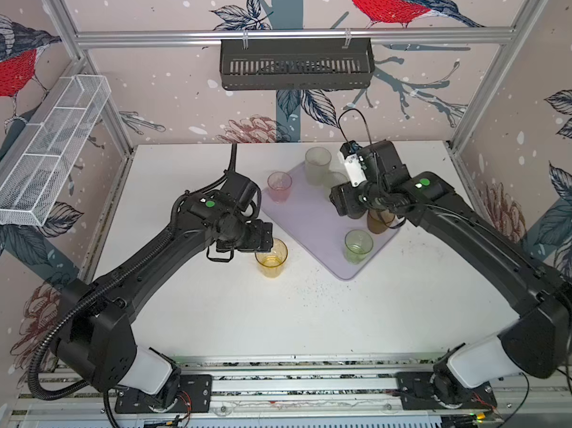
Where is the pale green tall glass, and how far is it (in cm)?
(316, 157), 105.8 cm
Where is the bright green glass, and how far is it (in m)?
(358, 244), 0.958 m
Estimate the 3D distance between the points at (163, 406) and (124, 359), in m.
0.30
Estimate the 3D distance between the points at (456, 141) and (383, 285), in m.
0.64
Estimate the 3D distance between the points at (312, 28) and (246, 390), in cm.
91.9
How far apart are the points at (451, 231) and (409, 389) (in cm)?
43.8
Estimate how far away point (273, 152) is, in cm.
125.5
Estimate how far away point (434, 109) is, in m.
1.16
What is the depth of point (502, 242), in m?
0.48
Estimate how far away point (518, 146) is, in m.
0.93
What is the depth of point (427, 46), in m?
0.99
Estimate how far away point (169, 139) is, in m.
1.25
